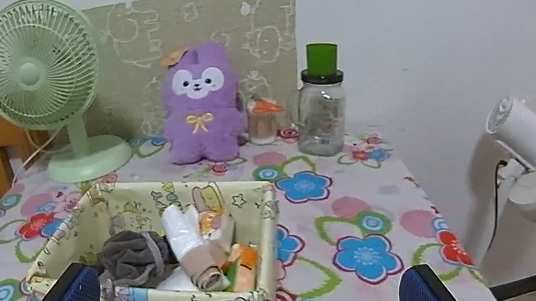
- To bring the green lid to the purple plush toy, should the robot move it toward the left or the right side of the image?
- Left
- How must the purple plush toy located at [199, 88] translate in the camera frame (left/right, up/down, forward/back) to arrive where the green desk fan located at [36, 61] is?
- Left: 22.5 cm / up: 2.1 cm / back: 15.9 cm
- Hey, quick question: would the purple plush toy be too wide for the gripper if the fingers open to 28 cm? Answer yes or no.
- No
